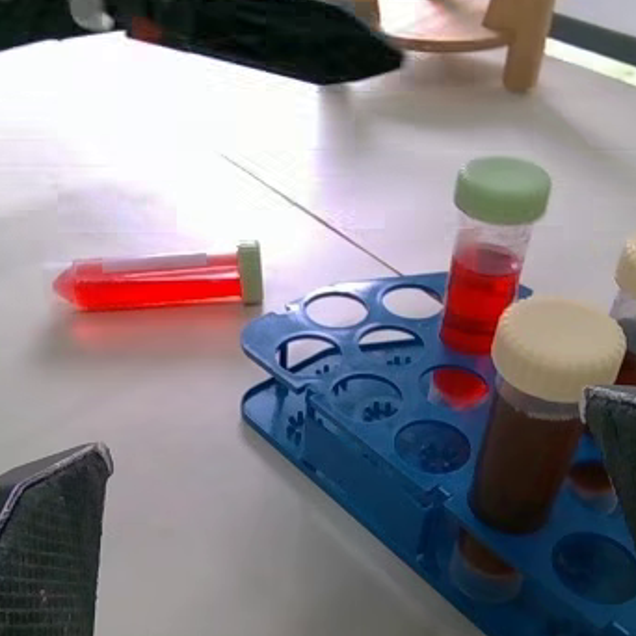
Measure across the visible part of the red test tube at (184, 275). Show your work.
True span ≈ 10.5 cm
Edge pixels: (54, 281), (260, 272)
Apparent span = √((260 − 54)² + (281 − 272)²) = 206 px
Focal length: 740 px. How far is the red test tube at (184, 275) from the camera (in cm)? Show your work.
Distance = focal length × true span ÷ apparent span = 740 × 10.5 ÷ 206 = 37.7 cm
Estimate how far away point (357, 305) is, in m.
0.367
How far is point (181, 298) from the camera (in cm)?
37.8
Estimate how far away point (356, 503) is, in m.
0.277
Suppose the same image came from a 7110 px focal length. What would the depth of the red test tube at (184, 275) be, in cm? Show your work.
Distance = focal length × true span ÷ apparent span = 7110 × 10.5 ÷ 206 = 362.4 cm
